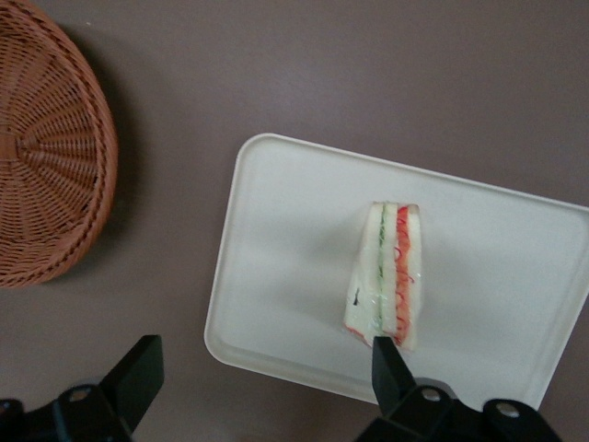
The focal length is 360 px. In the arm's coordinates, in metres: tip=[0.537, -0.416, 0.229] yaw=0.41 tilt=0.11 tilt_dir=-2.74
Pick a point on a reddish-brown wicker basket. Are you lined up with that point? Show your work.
Reddish-brown wicker basket: at (58, 138)
Where the gripper would land: (306, 239)
Error right in the image ≈ -0.263 m
Error up in the image ≈ 0.111 m
Image right, in the arm's axes = (cos(yaw), sin(yaw)) = (cos(0.41), sin(0.41)) = (0.917, 0.399)
Image up, in the arm's axes = (-sin(yaw), cos(yaw)) = (-0.399, 0.917)
Move = error right * image right + error up * image up = -0.263 * (0.917, 0.399) + 0.111 * (-0.399, 0.917) = (-0.285, -0.003) m
New position = tip + move = (0.537, -0.416) + (-0.285, -0.003) = (0.252, -0.419) m
Length of the move = sqrt((-0.285)^2 + (-0.003)^2) = 0.285 m
Lined up (within 0.02 m)? 0.285 >= 0.02, so no
